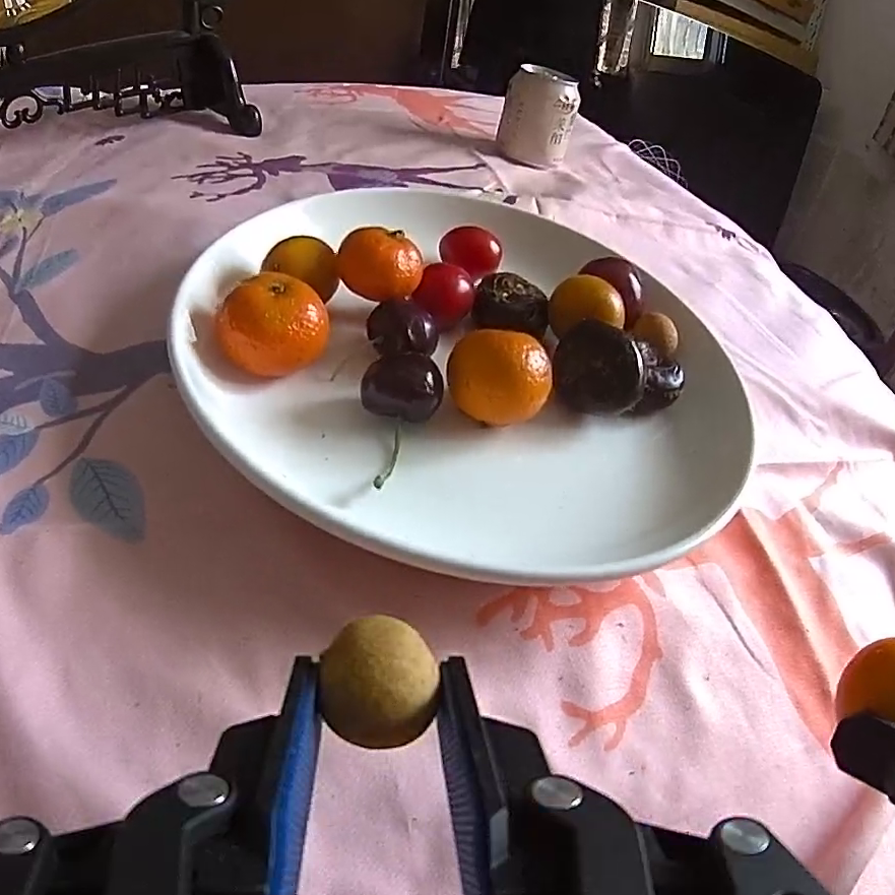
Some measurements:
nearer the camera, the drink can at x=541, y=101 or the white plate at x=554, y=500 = The white plate
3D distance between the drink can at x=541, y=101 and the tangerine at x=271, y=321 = 39 cm
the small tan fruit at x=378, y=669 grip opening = 2 cm
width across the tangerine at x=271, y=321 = 4 cm
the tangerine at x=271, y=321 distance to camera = 22 cm
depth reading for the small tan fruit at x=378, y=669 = 11 cm
